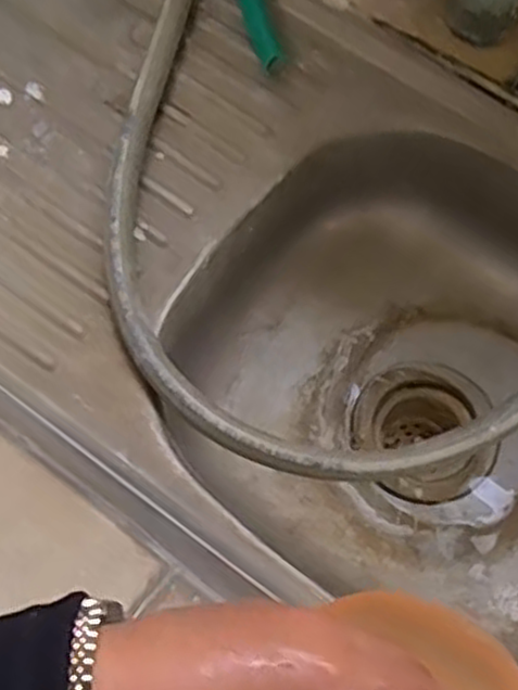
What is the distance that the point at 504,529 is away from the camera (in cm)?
57.6

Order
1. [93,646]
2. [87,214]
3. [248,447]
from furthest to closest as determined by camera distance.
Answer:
[87,214], [248,447], [93,646]

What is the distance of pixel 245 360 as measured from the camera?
61.8cm

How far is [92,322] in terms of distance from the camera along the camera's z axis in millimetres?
507

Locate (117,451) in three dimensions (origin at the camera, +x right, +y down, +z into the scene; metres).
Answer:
(-0.082, 0.062, 0.475)

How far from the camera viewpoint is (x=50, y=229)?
1.764 ft

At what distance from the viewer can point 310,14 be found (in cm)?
62.5

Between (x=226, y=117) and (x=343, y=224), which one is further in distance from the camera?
(x=343, y=224)

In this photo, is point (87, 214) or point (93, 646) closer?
point (93, 646)

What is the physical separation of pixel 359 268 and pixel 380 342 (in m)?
0.061

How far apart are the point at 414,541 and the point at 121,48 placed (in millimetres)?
403

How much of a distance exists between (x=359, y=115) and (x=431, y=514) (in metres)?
0.285

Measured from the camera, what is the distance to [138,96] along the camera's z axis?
0.553 meters

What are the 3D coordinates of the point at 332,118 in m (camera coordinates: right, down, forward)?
(0.051, -0.157, 0.583)

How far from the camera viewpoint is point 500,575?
22.07 inches

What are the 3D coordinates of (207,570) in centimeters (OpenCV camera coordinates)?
(-2.8, 12.4, 44.7)

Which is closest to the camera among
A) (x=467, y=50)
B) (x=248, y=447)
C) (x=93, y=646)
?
(x=93, y=646)

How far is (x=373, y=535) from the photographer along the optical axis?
572 mm

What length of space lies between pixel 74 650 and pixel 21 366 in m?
0.237

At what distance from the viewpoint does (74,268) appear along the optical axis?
0.524m

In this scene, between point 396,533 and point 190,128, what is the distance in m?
0.314

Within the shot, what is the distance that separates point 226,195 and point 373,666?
0.334 m

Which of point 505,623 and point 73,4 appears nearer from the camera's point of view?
point 505,623
